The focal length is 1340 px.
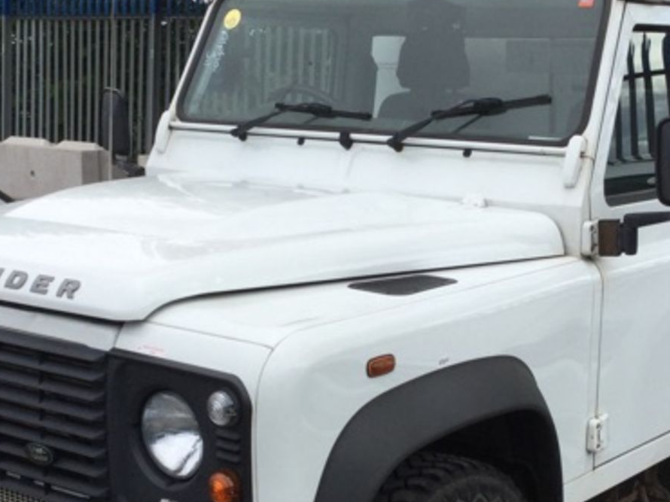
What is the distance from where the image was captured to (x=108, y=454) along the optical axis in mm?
3005

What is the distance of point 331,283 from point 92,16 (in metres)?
9.18

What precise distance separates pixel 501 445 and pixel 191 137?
1698 mm

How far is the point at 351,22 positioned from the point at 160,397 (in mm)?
1879

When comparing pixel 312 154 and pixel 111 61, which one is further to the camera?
pixel 111 61

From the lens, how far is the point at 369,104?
4.32 metres

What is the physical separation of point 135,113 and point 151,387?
944 centimetres

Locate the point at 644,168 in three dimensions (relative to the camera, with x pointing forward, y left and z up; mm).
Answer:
(4154, -964, 256)

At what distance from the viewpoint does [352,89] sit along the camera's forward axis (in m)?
4.38

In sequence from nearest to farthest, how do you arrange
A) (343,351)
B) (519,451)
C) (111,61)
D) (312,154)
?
(343,351) < (519,451) < (312,154) < (111,61)

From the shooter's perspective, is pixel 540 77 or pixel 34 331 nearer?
pixel 34 331

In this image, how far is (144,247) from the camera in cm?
329

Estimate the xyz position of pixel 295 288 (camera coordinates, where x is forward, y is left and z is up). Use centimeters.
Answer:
(329, 10, -9)

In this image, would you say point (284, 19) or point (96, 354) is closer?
point (96, 354)

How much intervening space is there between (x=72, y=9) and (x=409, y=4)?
8423mm

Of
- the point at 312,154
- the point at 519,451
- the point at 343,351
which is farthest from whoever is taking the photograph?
the point at 312,154

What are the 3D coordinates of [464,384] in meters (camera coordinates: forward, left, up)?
(3.26, -0.32, -0.33)

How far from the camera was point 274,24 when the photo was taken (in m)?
4.63

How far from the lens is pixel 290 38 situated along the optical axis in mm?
4601

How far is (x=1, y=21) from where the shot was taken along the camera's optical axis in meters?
13.1

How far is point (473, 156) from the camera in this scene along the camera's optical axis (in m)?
4.05

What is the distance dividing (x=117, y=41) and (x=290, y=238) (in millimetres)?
8782

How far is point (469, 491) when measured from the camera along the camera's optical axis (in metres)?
3.26
